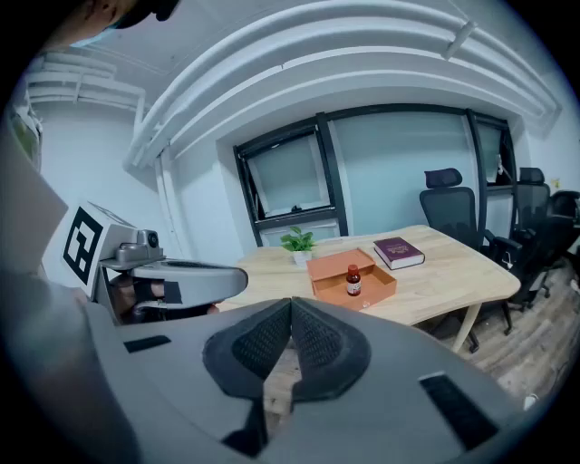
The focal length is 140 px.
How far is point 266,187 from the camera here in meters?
1.517

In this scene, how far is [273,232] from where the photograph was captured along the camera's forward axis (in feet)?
4.909

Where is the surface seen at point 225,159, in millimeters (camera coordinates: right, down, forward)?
(-644, -691, 1163)

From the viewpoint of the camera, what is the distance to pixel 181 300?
0.091 metres

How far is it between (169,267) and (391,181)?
58.36 inches

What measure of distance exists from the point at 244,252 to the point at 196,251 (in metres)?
0.749

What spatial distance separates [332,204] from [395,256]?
2.719 feet

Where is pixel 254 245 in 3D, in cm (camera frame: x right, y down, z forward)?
(-41.1, 15.3, 146.3)

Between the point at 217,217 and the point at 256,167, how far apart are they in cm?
71.5

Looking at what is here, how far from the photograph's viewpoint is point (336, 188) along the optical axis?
1.118m

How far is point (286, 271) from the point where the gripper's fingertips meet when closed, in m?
0.598

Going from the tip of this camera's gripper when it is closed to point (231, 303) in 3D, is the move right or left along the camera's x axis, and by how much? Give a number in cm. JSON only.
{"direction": "left", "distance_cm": 24.3}

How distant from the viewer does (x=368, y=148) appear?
103.4 centimetres

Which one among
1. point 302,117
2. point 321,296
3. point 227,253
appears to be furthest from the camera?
point 227,253

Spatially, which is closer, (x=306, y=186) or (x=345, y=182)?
(x=345, y=182)

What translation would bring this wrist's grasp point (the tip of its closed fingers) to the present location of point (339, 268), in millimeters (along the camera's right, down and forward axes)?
(181, 85, 370)

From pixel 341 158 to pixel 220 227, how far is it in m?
1.326

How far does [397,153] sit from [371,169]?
307 millimetres

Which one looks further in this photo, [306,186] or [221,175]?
[306,186]

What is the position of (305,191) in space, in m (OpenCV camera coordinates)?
(0.150, -0.421, 1.419)

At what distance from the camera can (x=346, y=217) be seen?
1229 millimetres

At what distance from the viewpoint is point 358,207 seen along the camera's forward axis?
120.5 centimetres

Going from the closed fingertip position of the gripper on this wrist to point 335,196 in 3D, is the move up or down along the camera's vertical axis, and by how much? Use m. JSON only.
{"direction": "up", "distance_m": 0.358}

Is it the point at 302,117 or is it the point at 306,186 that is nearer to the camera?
the point at 302,117

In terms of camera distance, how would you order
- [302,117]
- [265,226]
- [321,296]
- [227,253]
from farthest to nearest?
[265,226] > [227,253] > [302,117] > [321,296]

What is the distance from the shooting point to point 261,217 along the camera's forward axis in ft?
5.117

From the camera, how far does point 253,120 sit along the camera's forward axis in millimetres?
910
